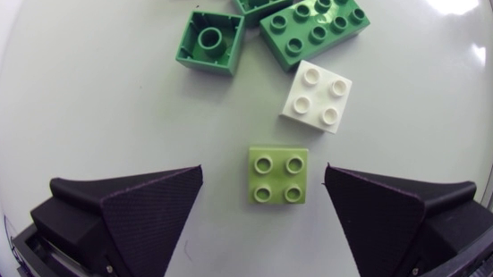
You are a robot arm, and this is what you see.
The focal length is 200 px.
Query: Is the small green brick at (277, 163) too wide to grasp if the fingers open to 2 centimeters?
Result: Yep
Query: What displacement of the small green brick at (277, 163), in camera-frame left/right, up/down and forward/back, would make it coincide with the small white brick at (316, 103)? (Unit: centimetres)
Result: Right: 2.0 centimeters; up: 3.1 centimeters; forward: 0.1 centimeters
